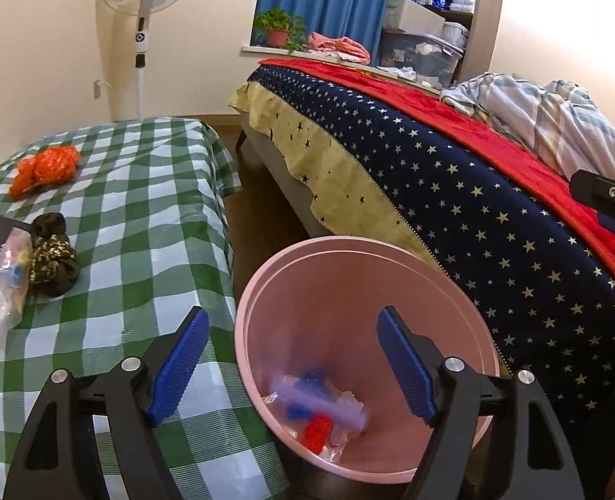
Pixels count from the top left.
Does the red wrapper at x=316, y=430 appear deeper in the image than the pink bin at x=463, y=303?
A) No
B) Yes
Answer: B
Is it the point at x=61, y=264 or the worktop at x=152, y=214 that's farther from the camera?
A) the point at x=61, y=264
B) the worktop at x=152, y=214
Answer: B
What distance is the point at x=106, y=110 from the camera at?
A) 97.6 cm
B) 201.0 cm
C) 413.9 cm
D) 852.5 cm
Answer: A
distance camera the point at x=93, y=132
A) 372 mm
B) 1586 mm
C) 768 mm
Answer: A
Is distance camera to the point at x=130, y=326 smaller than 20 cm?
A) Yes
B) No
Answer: A
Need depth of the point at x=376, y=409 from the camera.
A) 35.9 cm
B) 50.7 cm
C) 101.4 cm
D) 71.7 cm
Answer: A
